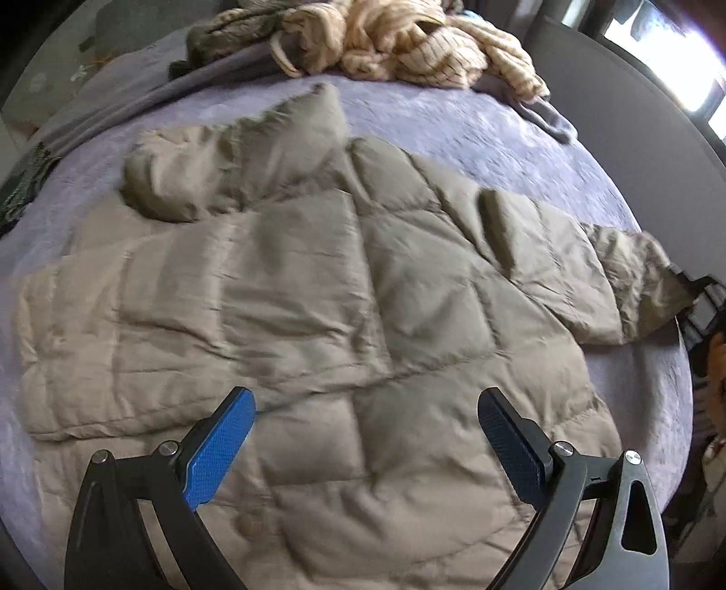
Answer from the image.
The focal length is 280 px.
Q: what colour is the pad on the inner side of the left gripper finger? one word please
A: blue
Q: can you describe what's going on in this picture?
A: a puffy quilted jacket is spread out on a soft, light purple-grey surface, with one sleeve folded across its front and the other stretched out to the right. some bunched-up fabric sits behind it at the top, and bright light comes in at the top right corner. two black gripper fingers reach in from the bottom of the view.
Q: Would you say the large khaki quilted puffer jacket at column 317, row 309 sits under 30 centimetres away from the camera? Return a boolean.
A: true
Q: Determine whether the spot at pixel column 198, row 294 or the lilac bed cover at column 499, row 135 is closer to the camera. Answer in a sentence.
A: Between the spot at pixel column 198, row 294 and the lilac bed cover at column 499, row 135, the one closer to the camera is the spot at pixel column 198, row 294.
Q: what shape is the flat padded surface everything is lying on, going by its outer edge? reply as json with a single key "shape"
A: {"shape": "rounded"}
